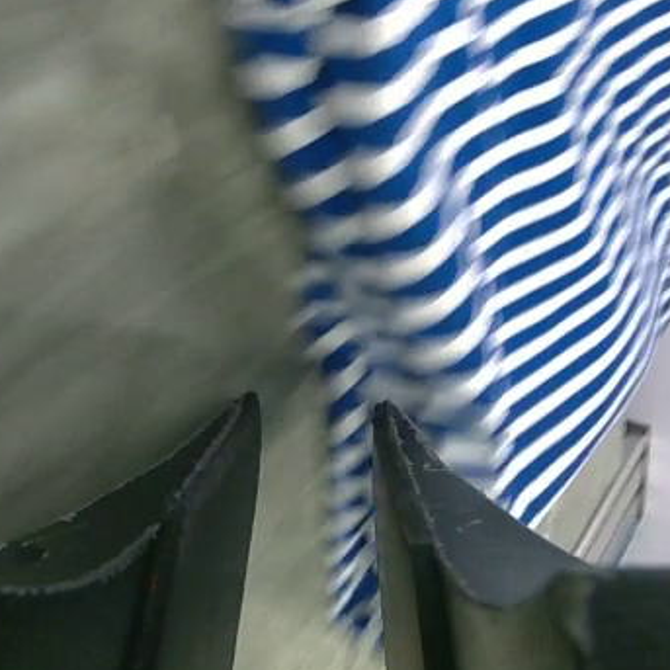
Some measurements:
Is the striped cloth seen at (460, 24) sitting left or right of the fingertips?
A. right B. left
A
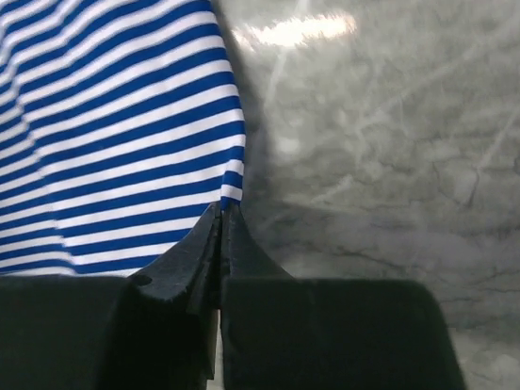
Is the striped cloth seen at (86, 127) sitting left or right of the fingertips?
A. left B. right
A
